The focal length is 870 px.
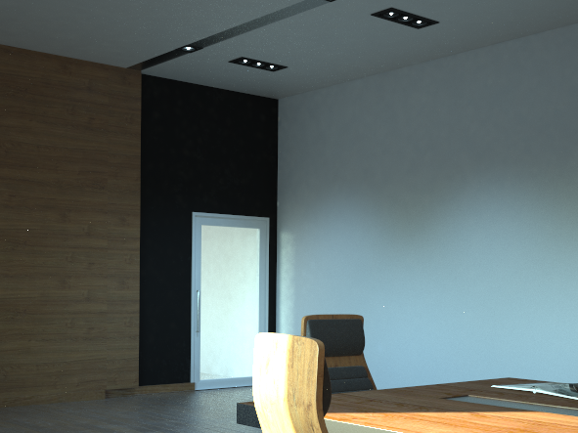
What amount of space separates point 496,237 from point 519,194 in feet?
1.59

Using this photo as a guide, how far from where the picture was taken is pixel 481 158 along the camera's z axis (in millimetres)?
8976

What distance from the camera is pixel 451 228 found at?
9.20 metres

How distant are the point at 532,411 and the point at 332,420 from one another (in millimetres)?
810

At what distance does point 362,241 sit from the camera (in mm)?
10163

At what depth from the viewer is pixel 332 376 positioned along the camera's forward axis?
13.7ft

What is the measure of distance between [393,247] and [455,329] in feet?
4.08

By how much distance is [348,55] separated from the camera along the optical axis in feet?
30.7

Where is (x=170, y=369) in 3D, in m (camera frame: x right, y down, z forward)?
(-1.40, 1.82, 10.13)

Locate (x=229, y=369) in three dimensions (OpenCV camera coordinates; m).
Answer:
(-0.75, 1.92, 10.73)

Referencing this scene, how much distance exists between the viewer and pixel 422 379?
30.6 ft

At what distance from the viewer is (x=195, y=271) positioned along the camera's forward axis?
34.3 feet

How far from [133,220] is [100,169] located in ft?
2.26

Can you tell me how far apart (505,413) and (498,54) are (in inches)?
250

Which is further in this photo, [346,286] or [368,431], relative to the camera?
[346,286]

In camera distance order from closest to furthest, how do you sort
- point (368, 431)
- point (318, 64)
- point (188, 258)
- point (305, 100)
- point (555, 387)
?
1. point (368, 431)
2. point (555, 387)
3. point (318, 64)
4. point (188, 258)
5. point (305, 100)

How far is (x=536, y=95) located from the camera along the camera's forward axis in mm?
8552

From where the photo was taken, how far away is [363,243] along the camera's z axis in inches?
399

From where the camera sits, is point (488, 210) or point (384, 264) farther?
point (384, 264)

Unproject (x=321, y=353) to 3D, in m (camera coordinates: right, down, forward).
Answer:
(0.08, 0.34, 2.16)

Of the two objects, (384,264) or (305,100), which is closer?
(384,264)

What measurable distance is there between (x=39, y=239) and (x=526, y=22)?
526cm

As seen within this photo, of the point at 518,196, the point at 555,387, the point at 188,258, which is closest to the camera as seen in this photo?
the point at 555,387
